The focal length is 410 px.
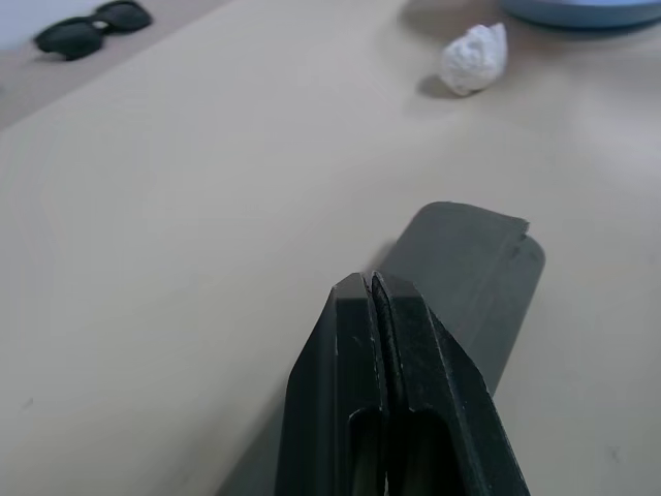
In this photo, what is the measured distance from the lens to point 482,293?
5.32 inches

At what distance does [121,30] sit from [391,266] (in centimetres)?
53.4

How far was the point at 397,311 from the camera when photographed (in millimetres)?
71

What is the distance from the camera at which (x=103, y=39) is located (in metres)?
0.497

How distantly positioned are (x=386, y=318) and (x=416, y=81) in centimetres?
28.8

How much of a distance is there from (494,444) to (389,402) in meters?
0.015

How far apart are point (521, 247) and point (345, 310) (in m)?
0.106

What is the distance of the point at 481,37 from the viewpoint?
27.6 cm

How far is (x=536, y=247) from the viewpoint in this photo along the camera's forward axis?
15.8cm

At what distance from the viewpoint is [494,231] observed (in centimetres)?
15.4

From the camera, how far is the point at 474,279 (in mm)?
139

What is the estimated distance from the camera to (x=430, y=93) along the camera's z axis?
30.2 cm

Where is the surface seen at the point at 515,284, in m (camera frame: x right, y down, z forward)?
(0.066, 0.013, 0.144)

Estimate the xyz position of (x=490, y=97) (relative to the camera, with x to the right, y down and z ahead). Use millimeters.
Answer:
(114, -109, 289)

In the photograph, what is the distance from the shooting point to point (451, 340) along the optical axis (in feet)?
0.224

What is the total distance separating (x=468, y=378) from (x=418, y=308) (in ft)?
0.048

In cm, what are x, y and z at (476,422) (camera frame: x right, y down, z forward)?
(2.1, 2.5, 5.7)
